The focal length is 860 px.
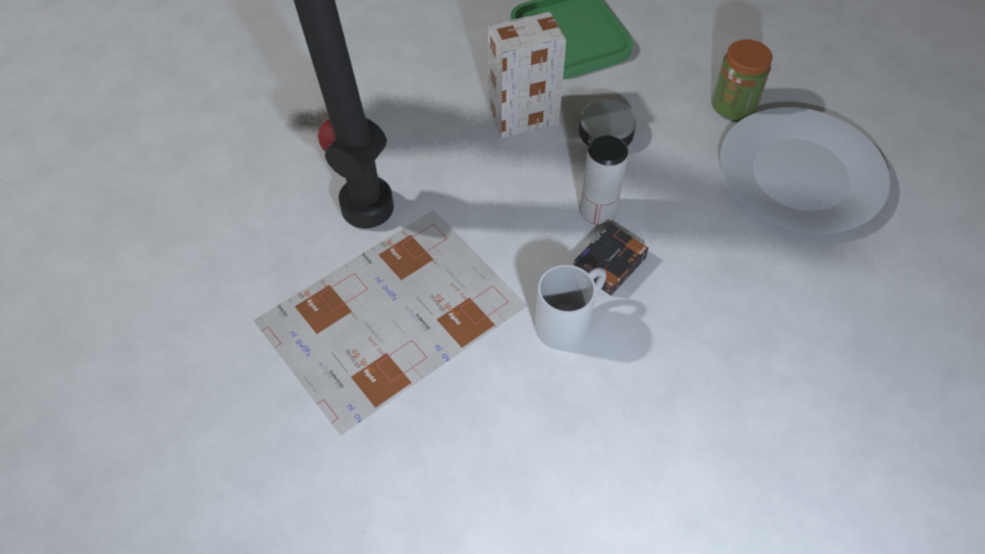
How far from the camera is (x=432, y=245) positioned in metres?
1.202

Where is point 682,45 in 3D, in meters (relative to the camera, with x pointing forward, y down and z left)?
(1.434, -0.387, -0.318)

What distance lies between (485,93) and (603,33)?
0.798 feet

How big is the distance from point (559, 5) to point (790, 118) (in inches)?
17.50

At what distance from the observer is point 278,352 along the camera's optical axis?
1.107m

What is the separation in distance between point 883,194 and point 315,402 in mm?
843

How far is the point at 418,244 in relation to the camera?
1.203 metres

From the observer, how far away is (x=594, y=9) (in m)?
1.481

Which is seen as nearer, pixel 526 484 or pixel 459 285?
pixel 526 484

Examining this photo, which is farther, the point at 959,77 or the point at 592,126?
the point at 959,77

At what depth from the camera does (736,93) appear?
1287 millimetres

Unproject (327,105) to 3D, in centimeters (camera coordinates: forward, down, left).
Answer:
(105.0, -21.1, 20.2)

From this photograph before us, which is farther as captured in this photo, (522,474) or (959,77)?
(959,77)

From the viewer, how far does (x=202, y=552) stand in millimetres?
964

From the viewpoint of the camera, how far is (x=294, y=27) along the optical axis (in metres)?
1.460

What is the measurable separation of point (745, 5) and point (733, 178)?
417mm

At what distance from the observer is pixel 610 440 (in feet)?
3.407
